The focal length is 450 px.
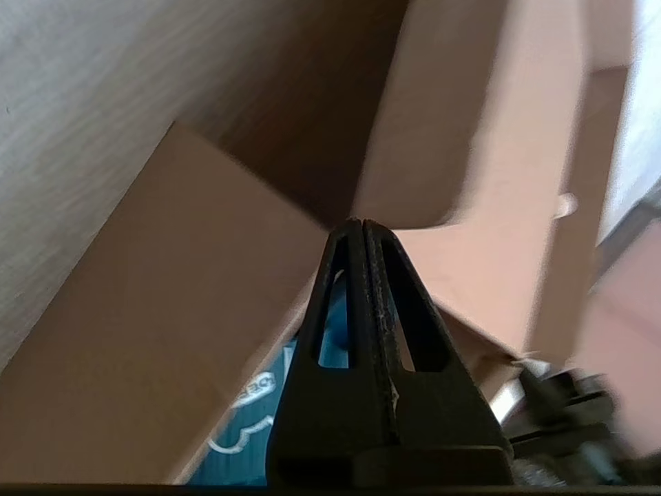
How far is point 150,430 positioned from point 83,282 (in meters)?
0.076

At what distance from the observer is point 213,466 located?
210mm

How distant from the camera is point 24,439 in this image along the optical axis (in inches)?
7.37

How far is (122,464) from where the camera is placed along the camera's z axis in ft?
0.548

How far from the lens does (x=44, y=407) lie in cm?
18.6

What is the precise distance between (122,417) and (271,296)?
79mm

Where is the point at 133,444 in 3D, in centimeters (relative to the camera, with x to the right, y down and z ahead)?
(-7.5, 7.5, 16.7)

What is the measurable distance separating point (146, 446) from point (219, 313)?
57mm

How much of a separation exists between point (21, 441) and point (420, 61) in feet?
0.773

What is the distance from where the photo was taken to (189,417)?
162mm

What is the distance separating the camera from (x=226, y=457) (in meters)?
0.212

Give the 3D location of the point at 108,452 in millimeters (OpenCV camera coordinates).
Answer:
(-87, 80, 171)

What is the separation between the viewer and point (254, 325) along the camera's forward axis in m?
0.163

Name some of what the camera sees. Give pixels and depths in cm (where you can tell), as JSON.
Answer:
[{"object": "shoe", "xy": [239, 428], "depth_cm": 21.3}, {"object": "box wall", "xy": [156, 359]}]

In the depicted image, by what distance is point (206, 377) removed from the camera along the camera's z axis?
164 mm
